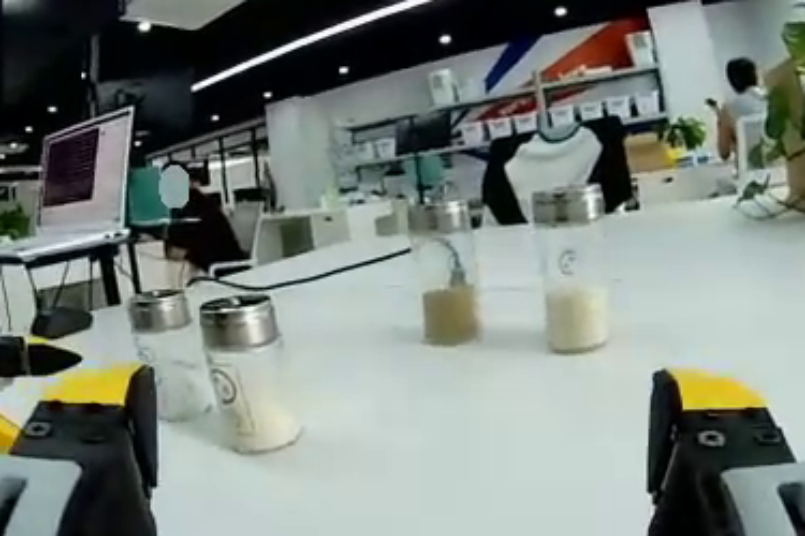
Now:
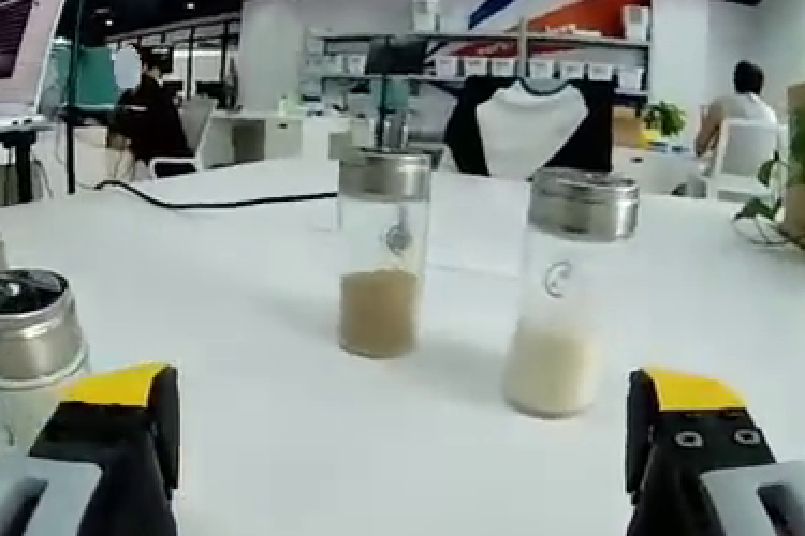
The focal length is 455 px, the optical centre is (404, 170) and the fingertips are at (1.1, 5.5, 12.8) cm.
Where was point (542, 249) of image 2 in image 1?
[551, 245]
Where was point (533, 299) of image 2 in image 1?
[552, 279]
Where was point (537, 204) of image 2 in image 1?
[542, 212]
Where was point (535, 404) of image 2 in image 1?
[569, 345]
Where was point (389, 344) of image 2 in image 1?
[462, 334]
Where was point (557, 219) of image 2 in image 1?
[552, 217]
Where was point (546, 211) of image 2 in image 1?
[545, 215]
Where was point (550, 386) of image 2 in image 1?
[576, 330]
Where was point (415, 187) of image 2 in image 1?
[460, 222]
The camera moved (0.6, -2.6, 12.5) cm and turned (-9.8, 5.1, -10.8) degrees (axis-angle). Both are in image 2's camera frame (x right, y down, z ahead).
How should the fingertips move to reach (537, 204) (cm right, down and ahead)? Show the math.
In image 1: (542, 212)
Lens distortion: small
Corrected for the turn = (542, 212) rotated by (9.8, -5.1, 10.8) degrees = (496, 155)
Parallax in y = 155 − 204 = -49 px
Pixels from centre = 155 − 170 = -15 px
Depth = (focal length × move down − pixels from centre × move ahead) / parallax = (455 × (-2.6) − (-15) × 12.5) / (-49) = (-1183 − (-187.5)) / (-49) = -995.5 / (-49) = 20.3 cm
Right of the camera ≈ 6.1 cm
Down from the camera ≈ 1.6 cm
Offset = (right, down, depth) − fingertips = (6.1, 1.6, 20.3) − (1.1, 5.5, 12.8) = (5.0, -3.9, 7.5) cm
Between the fingers? no
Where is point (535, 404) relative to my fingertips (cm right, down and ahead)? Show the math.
In image 1: (569, 345)
Lens distortion: noticeable, but triangulation still works here
Corrected for the turn = (569, 345) rotated by (9.8, -5.1, 10.8) degrees = (492, 279)
Parallax in y = 279 − 404 = -125 px
Pixels from centre = 279 − 170 = 109 px
Depth = (focal length × move down − pixels from centre × move ahead) / parallax = (455 × (-2.6) − 109 × 12.5) / (-125) = (-1183 − 1362.5) / (-125) = -2545.5 / (-125) = 20.4 cm
Right of the camera ≈ 6.7 cm
Down from the camera ≈ 12.0 cm
Offset = (right, down, depth) − fingertips = (6.7, 12.0, 20.4) − (1.1, 5.5, 12.8) = (5.6, 6.5, 7.6) cm
Between the fingers? no
